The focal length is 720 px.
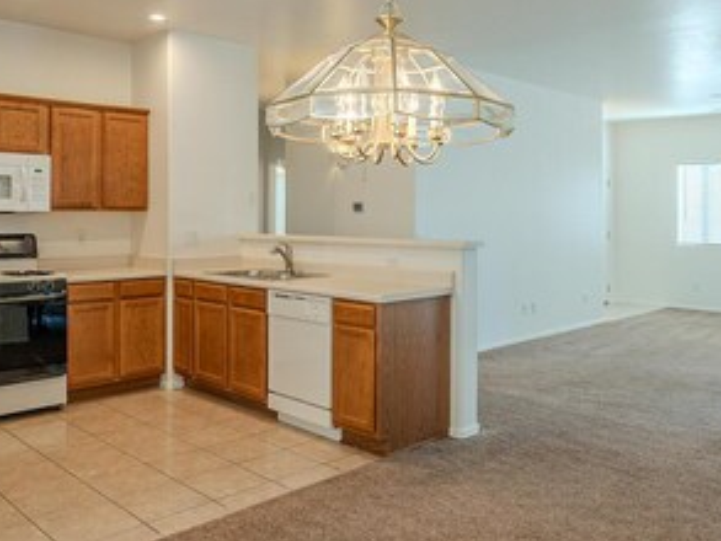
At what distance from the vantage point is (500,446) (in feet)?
14.5

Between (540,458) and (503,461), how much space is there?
23cm

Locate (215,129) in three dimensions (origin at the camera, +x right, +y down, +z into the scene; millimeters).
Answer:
(-1199, -1196, 5964)

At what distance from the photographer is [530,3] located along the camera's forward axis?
4.79 meters

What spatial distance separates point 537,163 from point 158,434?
210 inches

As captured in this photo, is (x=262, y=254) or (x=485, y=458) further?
(x=262, y=254)

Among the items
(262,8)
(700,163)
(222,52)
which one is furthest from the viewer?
(700,163)

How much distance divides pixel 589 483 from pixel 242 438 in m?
2.06

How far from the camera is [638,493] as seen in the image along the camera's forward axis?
3.68 metres

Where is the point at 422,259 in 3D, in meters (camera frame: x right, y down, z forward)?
(0.43, -0.09, 4.87)

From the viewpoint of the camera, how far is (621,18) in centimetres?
506

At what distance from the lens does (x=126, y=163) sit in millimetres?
5826

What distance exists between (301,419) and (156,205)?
2298 mm

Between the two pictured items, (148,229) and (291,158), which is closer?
(148,229)

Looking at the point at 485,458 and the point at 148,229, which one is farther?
the point at 148,229

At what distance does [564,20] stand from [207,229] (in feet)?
10.8

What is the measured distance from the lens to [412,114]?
2041 millimetres

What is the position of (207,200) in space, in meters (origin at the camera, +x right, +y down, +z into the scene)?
(-1.25, -0.60, 5.96)

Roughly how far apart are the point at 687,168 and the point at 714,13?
5.95m

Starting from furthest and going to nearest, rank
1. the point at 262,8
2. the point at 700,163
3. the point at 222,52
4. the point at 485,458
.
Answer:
the point at 700,163
the point at 222,52
the point at 262,8
the point at 485,458

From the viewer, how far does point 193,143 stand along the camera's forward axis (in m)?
5.83

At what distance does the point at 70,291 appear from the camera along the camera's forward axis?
523 cm

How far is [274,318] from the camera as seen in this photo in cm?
485
